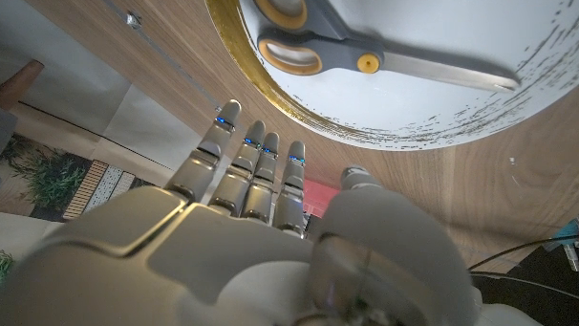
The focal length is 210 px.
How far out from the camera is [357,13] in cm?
15.6

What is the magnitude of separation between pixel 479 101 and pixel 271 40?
0.181 metres

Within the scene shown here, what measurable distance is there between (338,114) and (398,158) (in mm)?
104

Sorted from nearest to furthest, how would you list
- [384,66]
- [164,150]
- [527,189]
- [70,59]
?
[384,66] < [527,189] < [70,59] < [164,150]

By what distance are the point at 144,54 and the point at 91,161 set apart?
28.4 centimetres

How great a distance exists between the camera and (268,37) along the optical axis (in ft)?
0.665

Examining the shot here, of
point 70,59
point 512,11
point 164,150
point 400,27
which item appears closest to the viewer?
point 512,11

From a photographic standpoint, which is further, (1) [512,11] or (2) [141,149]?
(2) [141,149]

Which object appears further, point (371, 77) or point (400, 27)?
point (371, 77)

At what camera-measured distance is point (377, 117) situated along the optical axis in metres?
0.236

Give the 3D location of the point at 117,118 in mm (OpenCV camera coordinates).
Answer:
(-417, -100, 524)

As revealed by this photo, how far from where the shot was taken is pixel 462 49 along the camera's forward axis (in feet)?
0.472

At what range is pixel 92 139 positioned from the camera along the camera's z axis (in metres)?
0.482

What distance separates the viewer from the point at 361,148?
311 mm

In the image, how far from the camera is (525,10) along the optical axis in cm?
11.6

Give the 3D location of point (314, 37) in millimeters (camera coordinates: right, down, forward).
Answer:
(21, -97, 182)

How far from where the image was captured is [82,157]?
18.60 inches

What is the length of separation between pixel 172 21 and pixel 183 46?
37 millimetres

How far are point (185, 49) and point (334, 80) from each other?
0.710ft

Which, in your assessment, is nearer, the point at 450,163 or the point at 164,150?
the point at 450,163

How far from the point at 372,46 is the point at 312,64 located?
56 millimetres

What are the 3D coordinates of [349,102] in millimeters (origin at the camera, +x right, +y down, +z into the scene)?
(66, -61, 236)

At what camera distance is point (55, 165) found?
0.442 metres
